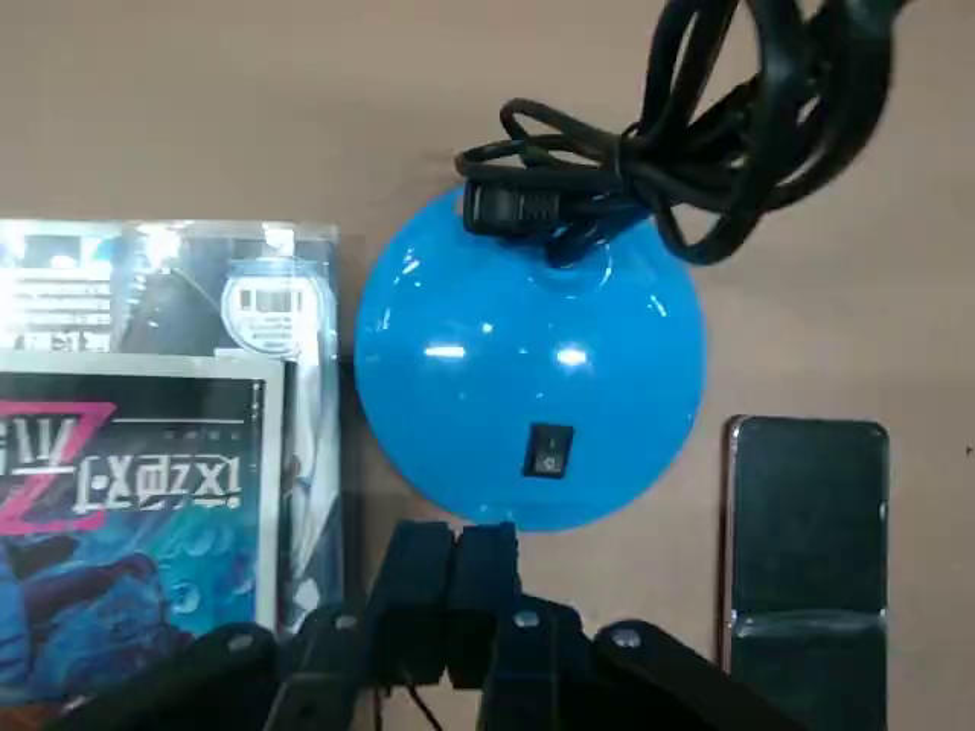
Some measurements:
At which pixel can you see the blue-pictured leaflet, and how far away, in cm?
column 137, row 456, 19 cm
Give a pixel on the small black switch, and its distance along the optical axis in cm.
column 550, row 450, 20 cm
Let me know the depth of the black phone. I need it in cm. No need to be exact. Answer in a sentence.
Relative to the camera, the black phone sits at a depth of 25 cm.
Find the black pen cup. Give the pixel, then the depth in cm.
This photo doesn't show any black pen cup.
